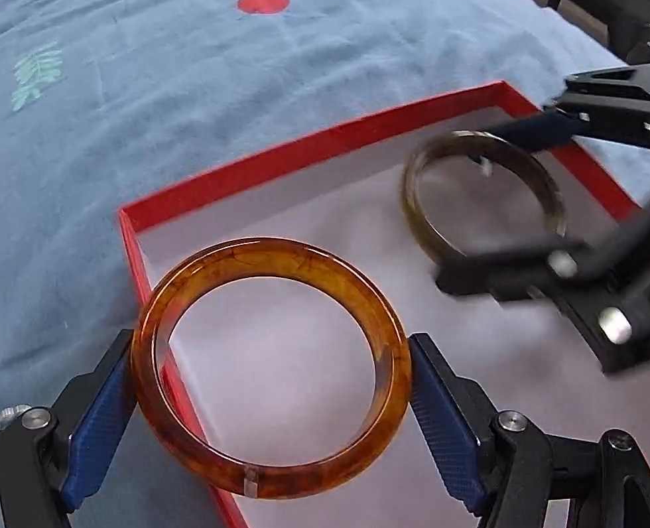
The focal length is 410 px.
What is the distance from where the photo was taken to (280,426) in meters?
0.14

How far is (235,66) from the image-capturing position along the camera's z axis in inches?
9.30

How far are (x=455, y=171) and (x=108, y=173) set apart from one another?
0.18m

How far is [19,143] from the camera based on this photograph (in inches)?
7.78

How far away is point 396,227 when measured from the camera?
18.1cm

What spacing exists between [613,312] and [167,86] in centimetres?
25.5

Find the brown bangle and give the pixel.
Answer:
(418,209)

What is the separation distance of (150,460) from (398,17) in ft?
1.06

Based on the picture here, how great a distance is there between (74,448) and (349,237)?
5.42 inches

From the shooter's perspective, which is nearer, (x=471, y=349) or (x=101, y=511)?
(x=101, y=511)

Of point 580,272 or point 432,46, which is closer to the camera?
point 580,272

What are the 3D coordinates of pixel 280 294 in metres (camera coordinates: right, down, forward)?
(-0.018, 0.012, 0.163)

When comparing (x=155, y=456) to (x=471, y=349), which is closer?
(x=155, y=456)

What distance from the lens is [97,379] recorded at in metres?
0.08

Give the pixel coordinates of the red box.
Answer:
(304,155)

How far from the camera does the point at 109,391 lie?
0.08m

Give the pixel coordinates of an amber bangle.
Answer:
(389, 361)

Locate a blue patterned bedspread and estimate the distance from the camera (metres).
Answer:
[65, 123], 0.208 metres

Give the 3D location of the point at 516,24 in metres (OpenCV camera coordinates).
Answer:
(0.175, -0.201, 0.285)

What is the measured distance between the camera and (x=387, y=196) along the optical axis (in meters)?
0.19

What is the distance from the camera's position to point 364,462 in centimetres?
9.4
